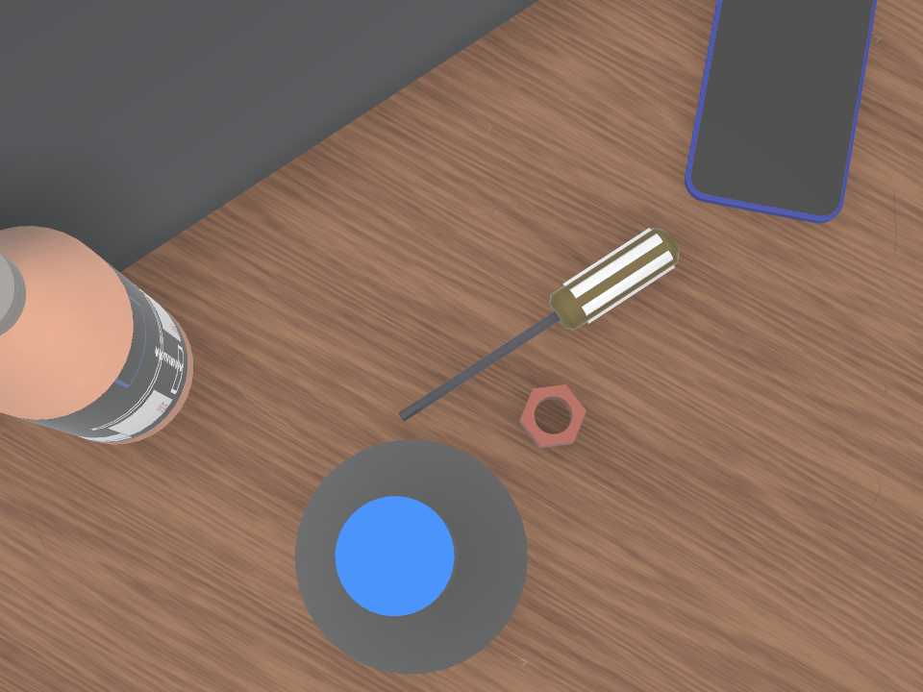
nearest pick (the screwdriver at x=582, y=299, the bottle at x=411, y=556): the bottle
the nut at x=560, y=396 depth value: 0.681 m
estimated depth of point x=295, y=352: 0.698 m
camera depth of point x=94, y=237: 0.640 m
